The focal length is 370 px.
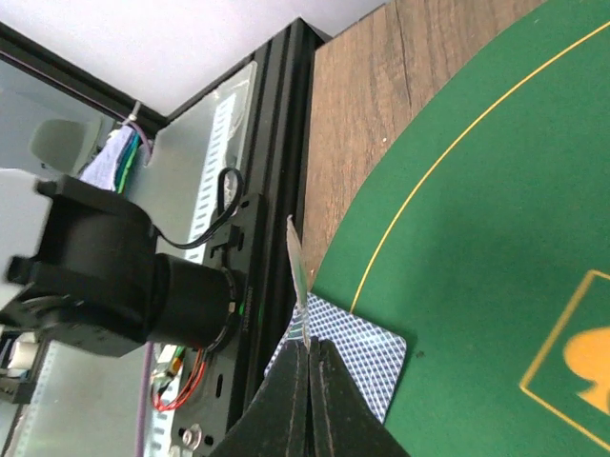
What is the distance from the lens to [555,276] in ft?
0.504

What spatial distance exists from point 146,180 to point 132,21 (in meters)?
0.204

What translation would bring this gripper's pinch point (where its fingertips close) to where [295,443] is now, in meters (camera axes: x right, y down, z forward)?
(-0.003, -0.001, -0.038)

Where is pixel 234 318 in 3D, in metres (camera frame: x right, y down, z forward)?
(-0.049, 0.064, 0.265)

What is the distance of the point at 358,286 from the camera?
22.0cm

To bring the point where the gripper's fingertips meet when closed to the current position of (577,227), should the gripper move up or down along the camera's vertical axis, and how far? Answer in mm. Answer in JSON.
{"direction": "up", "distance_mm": 35}

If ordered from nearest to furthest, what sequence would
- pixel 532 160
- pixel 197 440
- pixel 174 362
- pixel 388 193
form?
pixel 532 160
pixel 388 193
pixel 197 440
pixel 174 362

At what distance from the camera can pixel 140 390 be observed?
0.349 meters

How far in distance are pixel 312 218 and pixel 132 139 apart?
1.446ft

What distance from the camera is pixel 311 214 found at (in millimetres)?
273

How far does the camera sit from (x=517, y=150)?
18.2 cm

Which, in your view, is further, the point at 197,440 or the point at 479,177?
the point at 197,440

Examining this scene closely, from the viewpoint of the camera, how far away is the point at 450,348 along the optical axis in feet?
0.568

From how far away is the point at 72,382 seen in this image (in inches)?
18.51

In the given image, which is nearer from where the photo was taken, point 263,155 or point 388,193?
point 388,193

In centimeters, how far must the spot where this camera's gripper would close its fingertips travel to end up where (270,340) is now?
17.4

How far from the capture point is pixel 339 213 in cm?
25.3

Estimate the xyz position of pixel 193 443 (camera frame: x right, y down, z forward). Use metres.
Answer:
(-0.076, 0.150, 0.258)

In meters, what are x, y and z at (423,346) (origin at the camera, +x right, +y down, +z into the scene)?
(0.059, 0.058, 0.182)

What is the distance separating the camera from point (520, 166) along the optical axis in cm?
17.8

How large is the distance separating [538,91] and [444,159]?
0.054 meters

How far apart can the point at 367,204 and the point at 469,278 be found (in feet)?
0.265

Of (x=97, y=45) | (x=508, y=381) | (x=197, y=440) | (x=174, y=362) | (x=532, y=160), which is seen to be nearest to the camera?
(x=508, y=381)

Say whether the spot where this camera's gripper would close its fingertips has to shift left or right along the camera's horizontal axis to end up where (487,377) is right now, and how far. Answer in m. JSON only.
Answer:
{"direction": "right", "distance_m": 0.078}

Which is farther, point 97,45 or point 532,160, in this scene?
point 97,45

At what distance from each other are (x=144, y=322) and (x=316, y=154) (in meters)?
0.171

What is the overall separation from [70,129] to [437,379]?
2.412 meters
